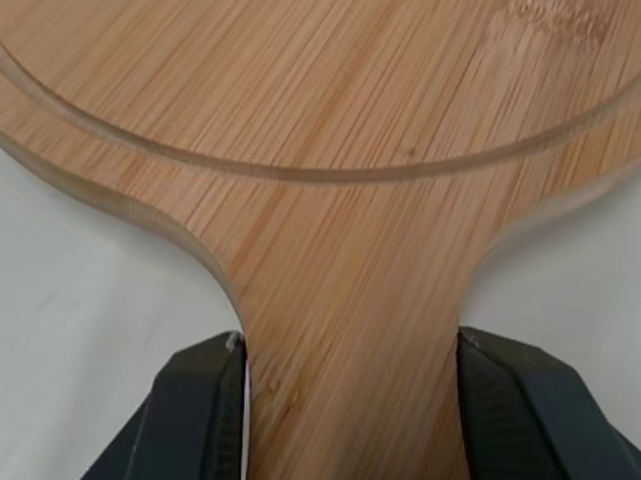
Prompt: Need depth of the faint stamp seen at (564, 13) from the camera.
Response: 13.8 cm

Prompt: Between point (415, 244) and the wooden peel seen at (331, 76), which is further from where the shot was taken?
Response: The wooden peel seen at (331, 76)

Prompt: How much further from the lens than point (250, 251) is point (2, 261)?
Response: 2.2 cm

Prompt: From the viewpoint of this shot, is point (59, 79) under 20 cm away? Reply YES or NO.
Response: YES

